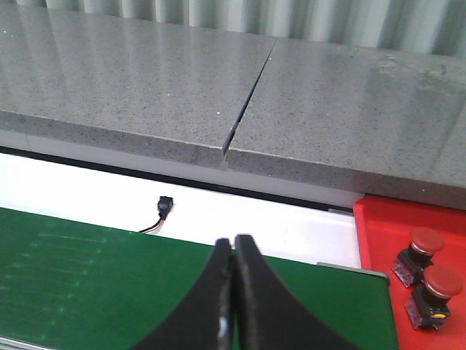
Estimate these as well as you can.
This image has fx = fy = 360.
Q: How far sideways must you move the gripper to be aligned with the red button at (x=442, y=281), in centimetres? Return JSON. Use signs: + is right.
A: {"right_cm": 21.9}
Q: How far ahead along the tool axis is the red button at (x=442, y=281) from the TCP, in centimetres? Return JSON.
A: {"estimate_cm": 21.9}
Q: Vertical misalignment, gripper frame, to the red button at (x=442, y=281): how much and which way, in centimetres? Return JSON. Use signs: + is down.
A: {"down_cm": 17.6}
